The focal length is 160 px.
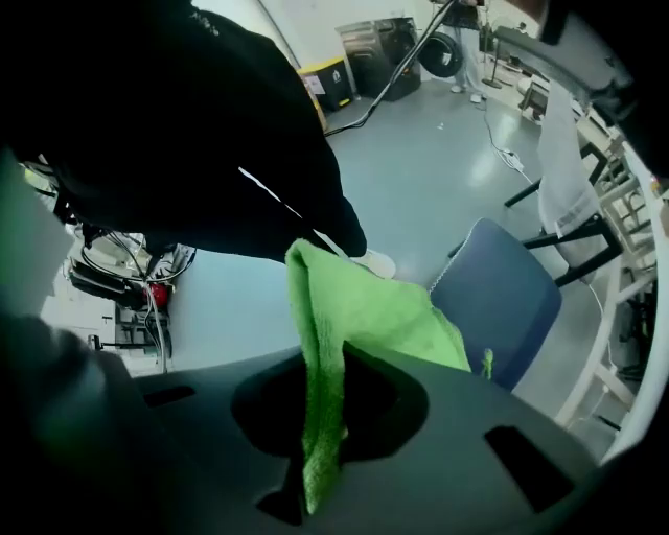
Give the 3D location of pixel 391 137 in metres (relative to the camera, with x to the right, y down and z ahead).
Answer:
(0.449, -0.982, 0.977)

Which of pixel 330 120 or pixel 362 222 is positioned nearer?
pixel 362 222

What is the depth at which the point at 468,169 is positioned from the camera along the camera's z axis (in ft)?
2.416

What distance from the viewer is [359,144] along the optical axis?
1.059 m

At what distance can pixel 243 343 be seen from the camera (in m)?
0.954

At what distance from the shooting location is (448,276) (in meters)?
0.334

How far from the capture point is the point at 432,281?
717 mm

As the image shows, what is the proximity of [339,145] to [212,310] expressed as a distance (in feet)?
5.742

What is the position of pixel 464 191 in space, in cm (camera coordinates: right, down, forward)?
(78.4, -43.6, 72.8)

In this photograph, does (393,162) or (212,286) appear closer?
(393,162)

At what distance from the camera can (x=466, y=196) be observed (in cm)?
71.9

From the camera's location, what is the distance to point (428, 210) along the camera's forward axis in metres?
0.791

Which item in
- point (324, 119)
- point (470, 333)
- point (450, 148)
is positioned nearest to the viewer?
point (470, 333)

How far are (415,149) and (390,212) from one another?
0.560 m

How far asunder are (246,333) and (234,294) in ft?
1.035

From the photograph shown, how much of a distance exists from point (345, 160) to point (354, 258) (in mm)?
798

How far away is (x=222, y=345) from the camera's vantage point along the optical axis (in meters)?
1.016
